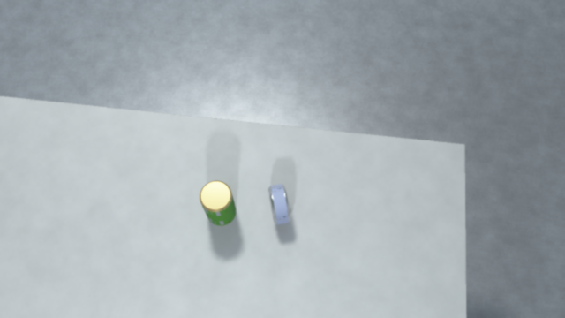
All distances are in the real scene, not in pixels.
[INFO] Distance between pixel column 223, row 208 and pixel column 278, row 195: 121 mm
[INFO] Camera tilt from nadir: 21°
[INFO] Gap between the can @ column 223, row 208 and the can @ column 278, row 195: 76 mm
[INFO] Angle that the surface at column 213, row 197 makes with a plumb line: 90°
